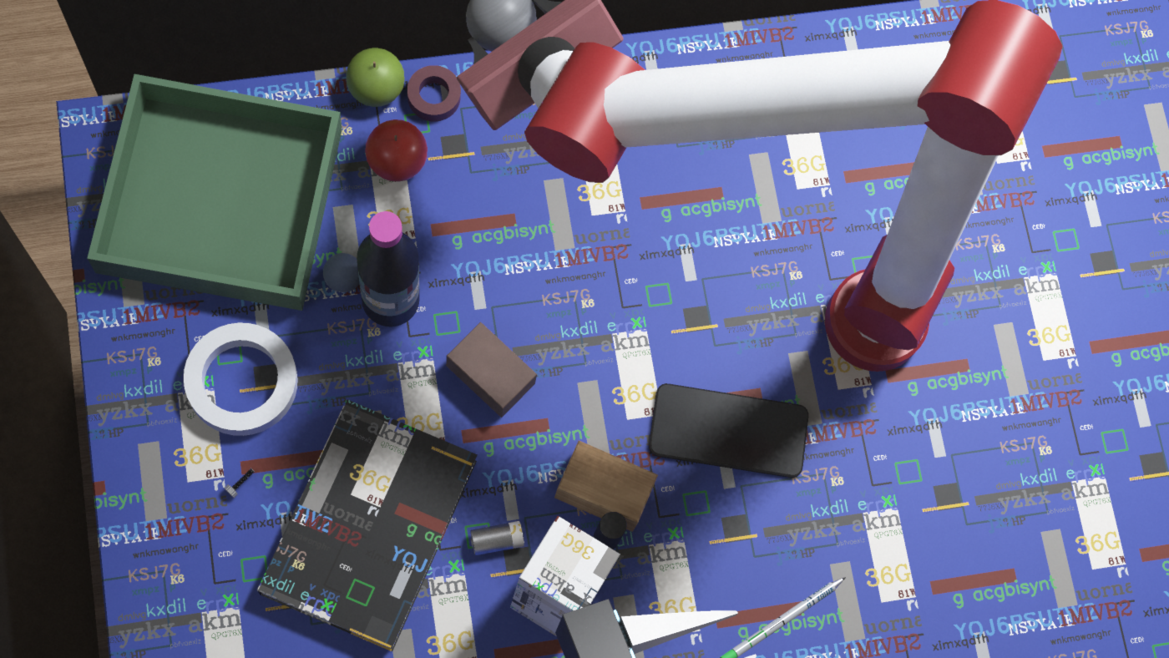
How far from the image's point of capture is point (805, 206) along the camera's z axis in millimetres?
2032

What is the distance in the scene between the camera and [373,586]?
1.853 m

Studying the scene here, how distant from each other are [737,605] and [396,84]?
25.46 inches

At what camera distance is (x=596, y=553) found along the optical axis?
5.597 feet

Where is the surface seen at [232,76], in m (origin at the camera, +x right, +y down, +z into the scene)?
(-0.460, -0.330, 2.469)

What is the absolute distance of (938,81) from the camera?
1412mm

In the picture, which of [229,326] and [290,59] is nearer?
[229,326]

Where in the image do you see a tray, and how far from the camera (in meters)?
(216, 192), 1.981 meters

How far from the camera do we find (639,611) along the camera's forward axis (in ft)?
6.226

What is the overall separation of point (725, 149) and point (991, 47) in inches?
25.83

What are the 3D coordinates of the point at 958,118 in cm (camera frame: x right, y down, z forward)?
(28.2, -15.9, 142.3)

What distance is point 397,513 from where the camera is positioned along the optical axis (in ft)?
6.151

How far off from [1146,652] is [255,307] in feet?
3.215

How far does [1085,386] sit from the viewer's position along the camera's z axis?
2001 millimetres

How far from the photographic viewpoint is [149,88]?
197.4 centimetres

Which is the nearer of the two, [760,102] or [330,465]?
[760,102]

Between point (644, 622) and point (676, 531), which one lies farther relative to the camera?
point (676, 531)

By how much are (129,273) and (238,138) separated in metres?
0.189

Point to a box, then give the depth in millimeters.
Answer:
(562,575), 1698 millimeters
